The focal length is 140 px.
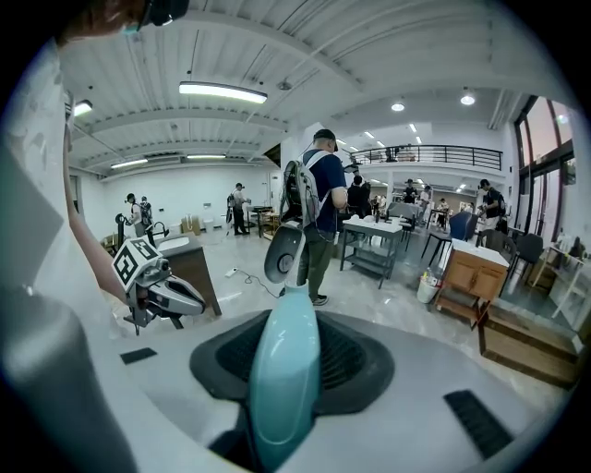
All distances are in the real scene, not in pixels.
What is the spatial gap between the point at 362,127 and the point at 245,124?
5893mm

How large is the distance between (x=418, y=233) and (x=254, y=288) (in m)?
4.22

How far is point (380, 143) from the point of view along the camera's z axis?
19.062ft

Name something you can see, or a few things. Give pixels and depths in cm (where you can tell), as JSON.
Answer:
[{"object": "handle", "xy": [283, 367]}, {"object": "backpack", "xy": [318, 208], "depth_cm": 90.9}]

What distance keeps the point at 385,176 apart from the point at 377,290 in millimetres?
7422

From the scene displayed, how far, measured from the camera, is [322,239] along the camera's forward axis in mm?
1056

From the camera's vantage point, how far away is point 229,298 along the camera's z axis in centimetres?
147.2

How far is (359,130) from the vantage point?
5218 millimetres

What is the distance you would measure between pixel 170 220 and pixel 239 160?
3.39m

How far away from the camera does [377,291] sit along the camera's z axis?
155.0 centimetres

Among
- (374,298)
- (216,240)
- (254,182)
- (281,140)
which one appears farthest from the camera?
(254,182)

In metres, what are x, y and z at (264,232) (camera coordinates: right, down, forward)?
(-0.825, -0.296, 3.845)

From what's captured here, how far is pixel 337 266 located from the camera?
2218 millimetres

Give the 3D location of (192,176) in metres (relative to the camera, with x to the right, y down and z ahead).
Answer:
(-3.656, -2.383, 4.114)

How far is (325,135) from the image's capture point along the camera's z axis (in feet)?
3.02

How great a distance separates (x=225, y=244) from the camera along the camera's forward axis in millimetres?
3311

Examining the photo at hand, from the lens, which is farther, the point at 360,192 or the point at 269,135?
the point at 269,135

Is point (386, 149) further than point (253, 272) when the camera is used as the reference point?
Yes
